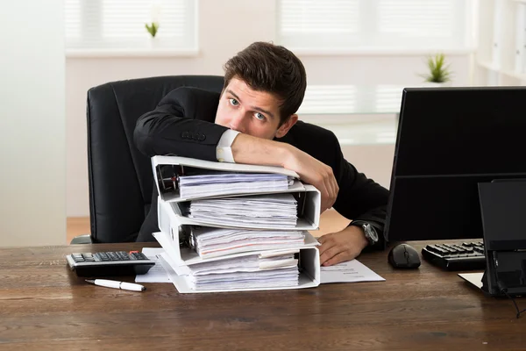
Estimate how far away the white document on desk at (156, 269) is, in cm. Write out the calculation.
Edges: (134, 280), (170, 280)
Physical span across the view ≈ 7.2 cm
Span in pixels = 170 - 134 = 36 px
Focal length ≈ 1190 px
Depth = focal length · physical span / span in pixels = 1190 · 7.2 / 36 = 238.0 cm
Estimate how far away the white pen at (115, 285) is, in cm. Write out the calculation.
Edges: (85, 280), (145, 289)
Physical span across the view ≈ 11.9 cm
Span in pixels = √((145 - 85)² + (289 - 280)²) = 61 px
Depth = focal length · physical span / span in pixels = 1190 · 11.9 / 61 = 232.1 cm
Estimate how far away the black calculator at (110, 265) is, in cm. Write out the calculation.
Edges: (67, 265), (155, 262)
Physical span across the view ≈ 17.5 cm
Span in pixels = √((155 - 67)² + (265 - 262)²) = 88 px
Depth = focal length · physical span / span in pixels = 1190 · 17.5 / 88 = 236.6 cm
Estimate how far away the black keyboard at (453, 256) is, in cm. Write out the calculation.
Edges: (423, 258), (485, 255)
Physical span across the view ≈ 13.1 cm
Span in pixels = √((485 - 423)² + (258 - 255)²) = 62 px
Depth = focal length · physical span / span in pixels = 1190 · 13.1 / 62 = 251.4 cm
